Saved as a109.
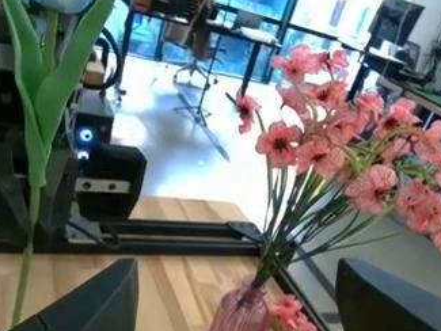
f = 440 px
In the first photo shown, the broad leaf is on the left.
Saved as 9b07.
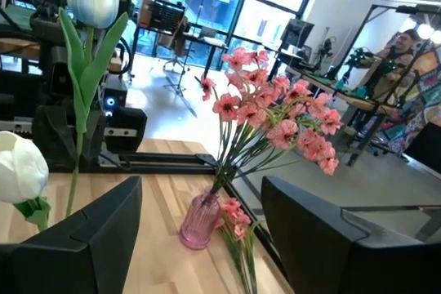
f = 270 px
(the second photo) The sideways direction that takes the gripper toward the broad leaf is left.
